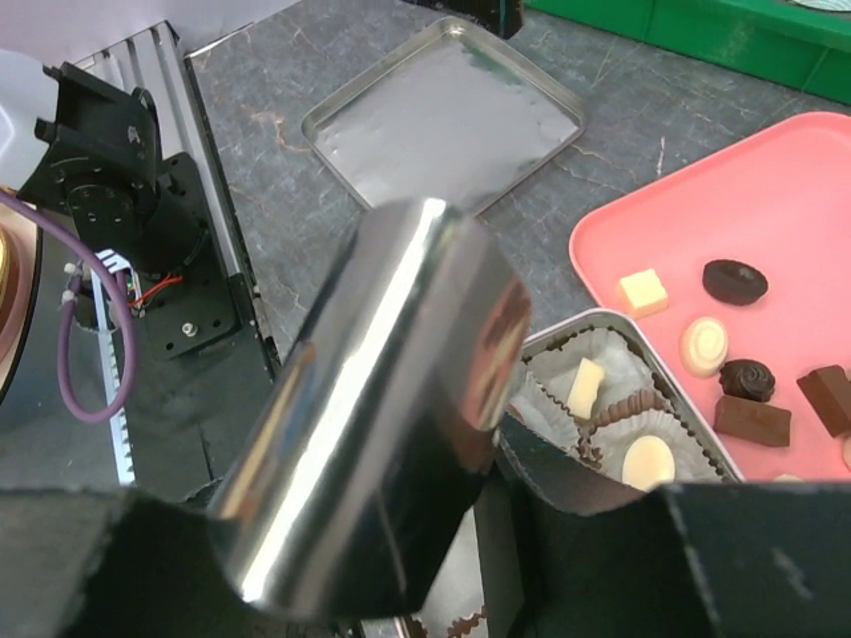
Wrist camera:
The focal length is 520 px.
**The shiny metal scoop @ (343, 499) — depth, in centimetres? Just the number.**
7.1

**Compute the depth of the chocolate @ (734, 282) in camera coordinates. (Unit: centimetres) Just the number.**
31.7

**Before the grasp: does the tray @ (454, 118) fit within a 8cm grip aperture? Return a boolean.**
False

